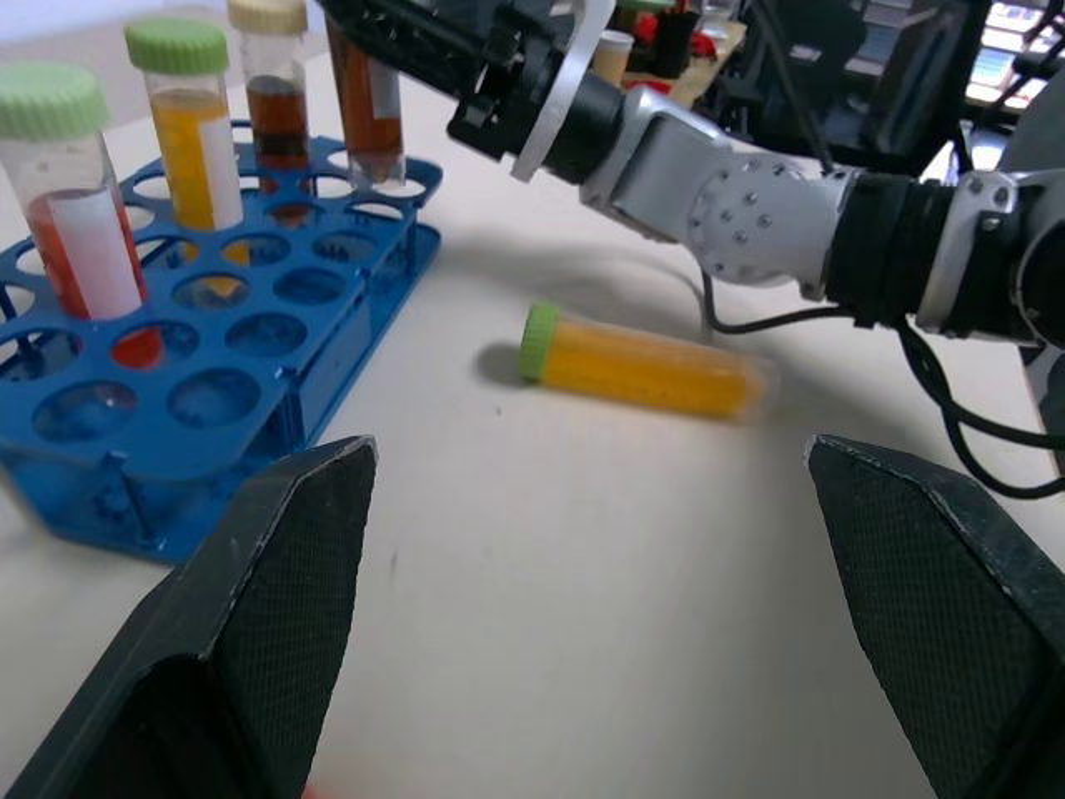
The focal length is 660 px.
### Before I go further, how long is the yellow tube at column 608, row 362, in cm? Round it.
Approximately 11 centimeters.

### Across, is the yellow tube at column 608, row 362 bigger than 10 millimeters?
Yes.

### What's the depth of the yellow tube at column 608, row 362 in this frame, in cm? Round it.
Approximately 29 centimeters.

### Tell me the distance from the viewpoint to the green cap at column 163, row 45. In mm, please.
Approximately 232 millimeters.

